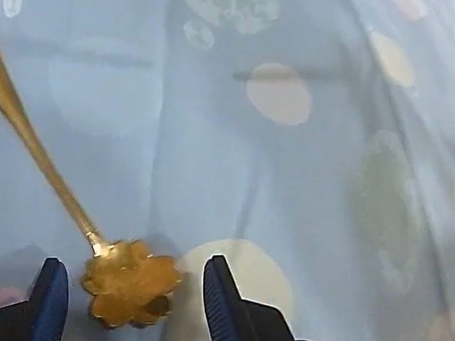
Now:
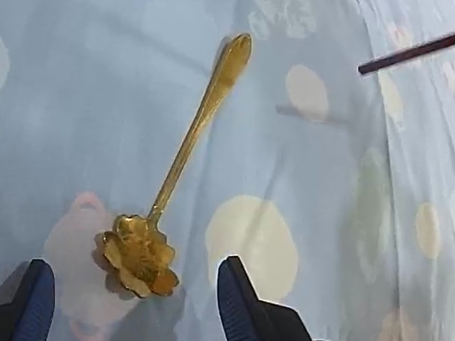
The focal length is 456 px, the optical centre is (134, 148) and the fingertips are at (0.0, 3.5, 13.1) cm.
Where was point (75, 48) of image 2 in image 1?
out of view
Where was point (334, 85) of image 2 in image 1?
[314, 71]
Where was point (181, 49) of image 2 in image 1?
[101, 96]
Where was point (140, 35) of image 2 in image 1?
[50, 94]
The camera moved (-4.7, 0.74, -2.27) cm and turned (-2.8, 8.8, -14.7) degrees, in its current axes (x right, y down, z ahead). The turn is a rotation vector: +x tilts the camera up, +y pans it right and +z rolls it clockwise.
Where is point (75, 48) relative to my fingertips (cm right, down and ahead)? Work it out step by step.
Same point in image 1: out of view, so can't triangulate
Depth by eye ≈ 15.0 cm
Right of the camera = (x − centre x) × depth ÷ focal length = (75 − 134) × 15.0 ÷ 456 = -1.9 cm
Down from the camera = (y − centre y) × depth ÷ focal length = (48 − 148) × 15.0 ÷ 456 = -3.3 cm
Offset = (right, down, depth) − fingertips = (-1.9, -3.3, 15.0) − (0.0, 3.5, 13.1) = (-1.9, -6.8, 1.9) cm
Between the fingers? no
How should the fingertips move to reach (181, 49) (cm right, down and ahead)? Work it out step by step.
Same point in image 1: (101, 96)
Lens distortion: small
Without the rotation = (101, 96) rotated by (2.8, -8.8, 14.7) degrees = (47, 56)
Disparity in x = 47 − 181 = -134 px
Pixels from centre = 47 − 134 = -87 px
Depth = (focal length × move right − pixels from centre × move ahead) ÷ disparity = (456 × (-4.7) − (-87) × (-2.27)) ÷ (-134) = (-2143.2 − 197.49) ÷ (-134) = -2340.69 ÷ (-134) = 17.5 cm
Right of the camera = (x − centre x) × depth ÷ focal length = (181 − 134) × 17.5 ÷ 456 = 1.8 cm
Down from the camera = (y − centre y) × depth ÷ focal length = (49 − 148) × 17.5 ÷ 456 = -3.8 cm
Offset = (right, down, depth) − fingertips = (1.8, -3.8, 17.5) − (0.0, 3.5, 13.1) = (1.8, -7.3, 4.4) cm
Between the fingers? no
